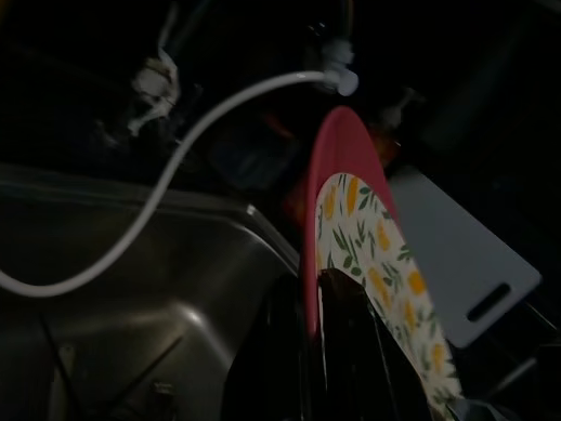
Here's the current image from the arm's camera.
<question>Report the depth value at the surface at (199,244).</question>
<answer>612 millimetres.</answer>
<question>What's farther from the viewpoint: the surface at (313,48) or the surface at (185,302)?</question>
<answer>The surface at (185,302).</answer>
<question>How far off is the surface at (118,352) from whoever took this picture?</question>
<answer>540 millimetres.</answer>
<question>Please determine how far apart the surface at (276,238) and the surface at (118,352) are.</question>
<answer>266 millimetres.</answer>
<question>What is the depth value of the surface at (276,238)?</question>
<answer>656 millimetres.</answer>
